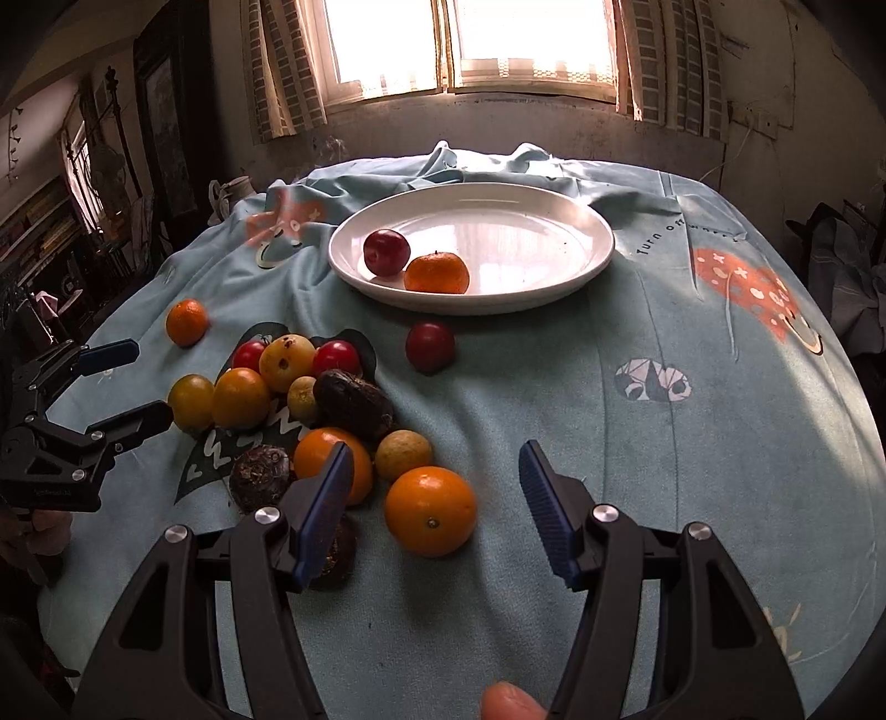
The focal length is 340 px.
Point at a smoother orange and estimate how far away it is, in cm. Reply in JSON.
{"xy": [438, 271], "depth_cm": 21.9}
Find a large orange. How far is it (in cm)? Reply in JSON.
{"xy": [241, 398], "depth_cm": 17.4}
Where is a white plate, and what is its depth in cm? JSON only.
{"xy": [530, 246], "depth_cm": 29.9}
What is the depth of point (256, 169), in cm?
123.8
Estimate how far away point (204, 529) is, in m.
0.139
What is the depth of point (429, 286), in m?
0.220
